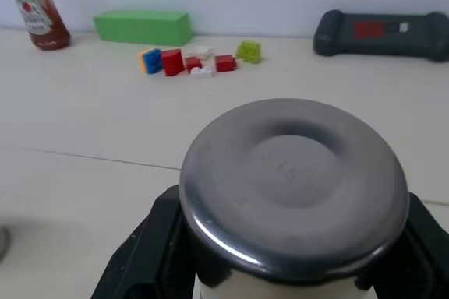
Before I do anything, I need to know how wide the block at (172,60) is.
around 0.028 m
I'd like the distance from the camera to the block at (172,60).
around 0.444 m
